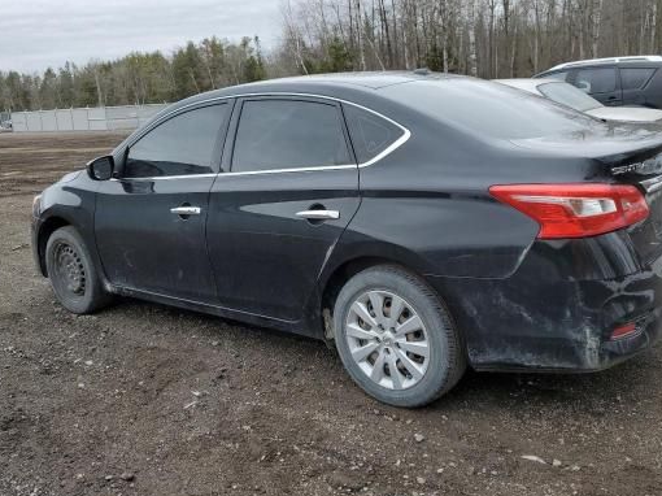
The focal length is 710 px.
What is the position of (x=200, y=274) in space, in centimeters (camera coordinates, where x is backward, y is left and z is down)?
(-437, 80, 16)

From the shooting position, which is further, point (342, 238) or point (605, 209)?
point (342, 238)

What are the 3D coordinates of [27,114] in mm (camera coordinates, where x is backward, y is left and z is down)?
(-54317, 23259, -10211)

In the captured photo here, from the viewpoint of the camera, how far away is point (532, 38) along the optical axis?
55556mm

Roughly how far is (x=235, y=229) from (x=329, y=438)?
132 cm

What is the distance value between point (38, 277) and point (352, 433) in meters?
4.45

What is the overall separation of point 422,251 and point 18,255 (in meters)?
6.00

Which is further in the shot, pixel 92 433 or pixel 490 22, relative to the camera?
pixel 490 22

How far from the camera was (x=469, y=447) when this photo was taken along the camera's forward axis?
3219 millimetres

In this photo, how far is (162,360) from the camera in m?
4.46

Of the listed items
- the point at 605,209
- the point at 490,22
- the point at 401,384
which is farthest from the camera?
the point at 490,22

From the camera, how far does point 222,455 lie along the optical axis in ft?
10.8

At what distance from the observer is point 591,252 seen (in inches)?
117

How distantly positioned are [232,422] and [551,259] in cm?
176

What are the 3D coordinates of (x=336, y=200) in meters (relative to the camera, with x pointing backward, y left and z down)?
(-3.61, -0.03, -0.24)

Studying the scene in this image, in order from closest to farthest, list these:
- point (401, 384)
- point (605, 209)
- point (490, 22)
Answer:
point (605, 209) < point (401, 384) < point (490, 22)

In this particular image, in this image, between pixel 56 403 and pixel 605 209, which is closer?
pixel 605 209

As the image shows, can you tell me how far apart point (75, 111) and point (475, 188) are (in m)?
50.4

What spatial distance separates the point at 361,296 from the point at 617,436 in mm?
1340

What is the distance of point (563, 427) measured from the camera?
3345mm

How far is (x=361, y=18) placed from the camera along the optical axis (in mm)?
41168

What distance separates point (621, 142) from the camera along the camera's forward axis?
3341 millimetres

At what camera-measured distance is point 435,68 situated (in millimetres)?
34885
